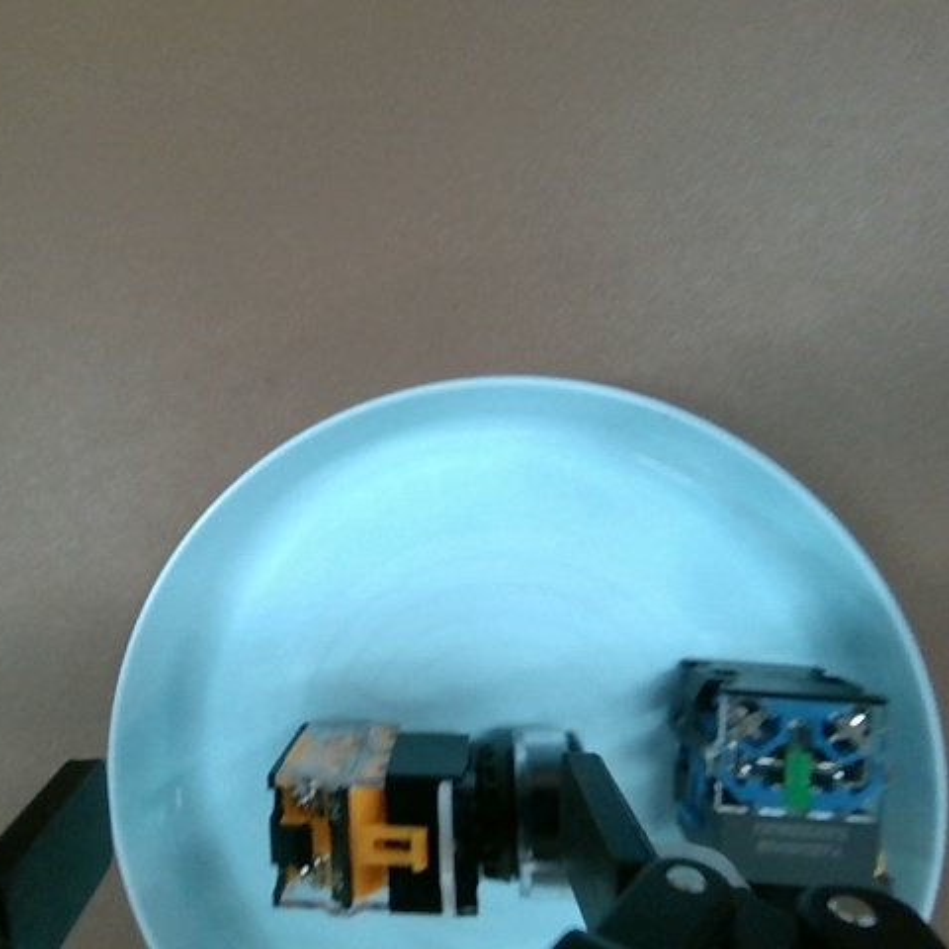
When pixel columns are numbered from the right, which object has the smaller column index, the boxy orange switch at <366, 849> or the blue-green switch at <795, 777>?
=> The blue-green switch
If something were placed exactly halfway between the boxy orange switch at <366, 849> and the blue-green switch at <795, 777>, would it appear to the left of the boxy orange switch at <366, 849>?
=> No
